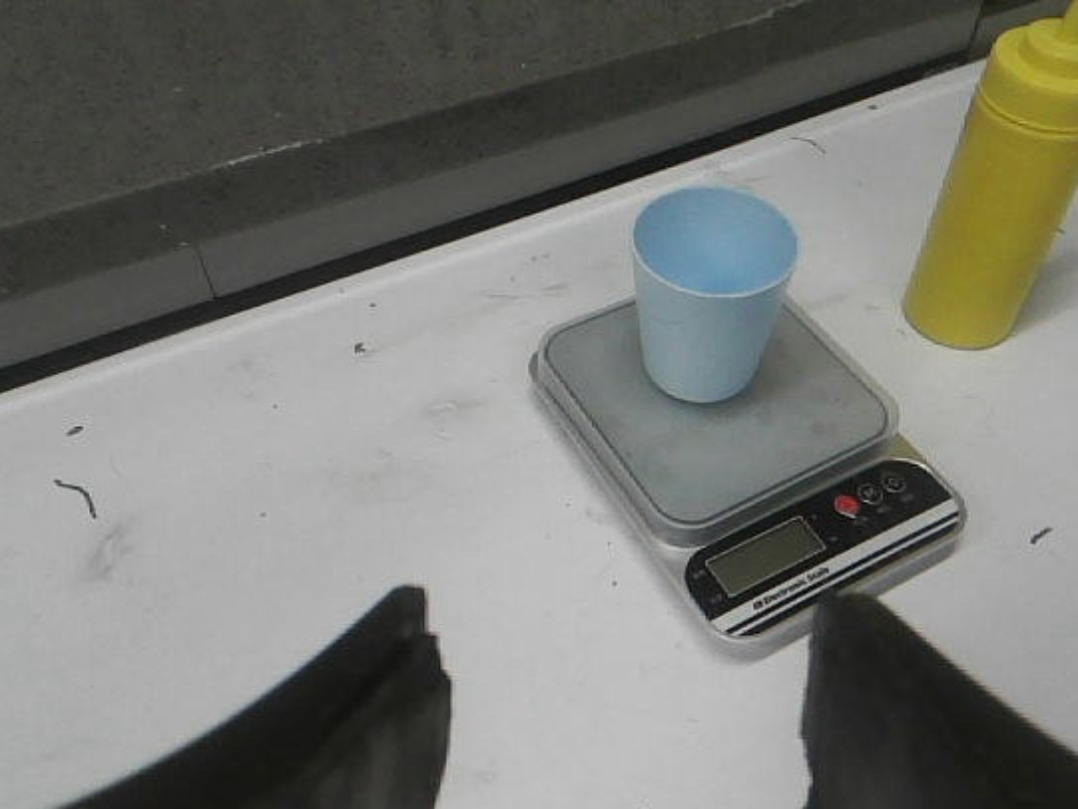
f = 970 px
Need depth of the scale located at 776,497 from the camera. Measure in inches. around 18 inches
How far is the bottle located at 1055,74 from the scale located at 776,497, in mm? around 229 millimeters
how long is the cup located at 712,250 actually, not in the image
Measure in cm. around 10 centimeters
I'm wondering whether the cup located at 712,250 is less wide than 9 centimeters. yes
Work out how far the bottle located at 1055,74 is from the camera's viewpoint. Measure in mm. around 447 millimeters
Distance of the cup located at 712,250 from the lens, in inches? around 18 inches
